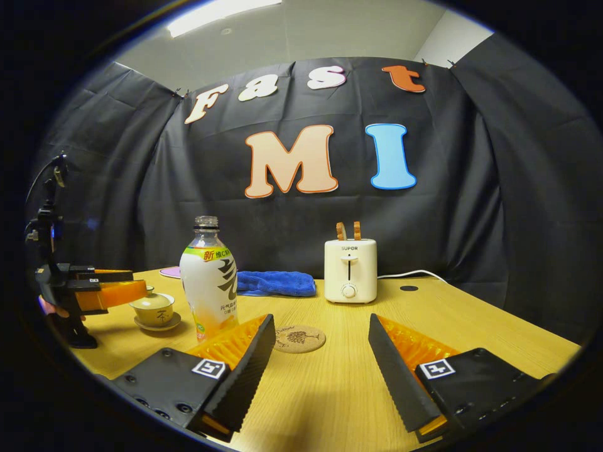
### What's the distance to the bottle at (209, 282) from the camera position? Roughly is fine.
About 0.19 m.

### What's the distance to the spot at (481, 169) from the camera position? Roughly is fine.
About 0.46 m.

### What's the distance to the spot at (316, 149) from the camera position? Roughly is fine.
About 0.67 m.

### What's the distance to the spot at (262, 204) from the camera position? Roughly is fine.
About 0.73 m.

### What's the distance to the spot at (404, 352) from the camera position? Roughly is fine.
About 0.08 m.

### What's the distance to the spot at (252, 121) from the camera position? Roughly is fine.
About 0.75 m.

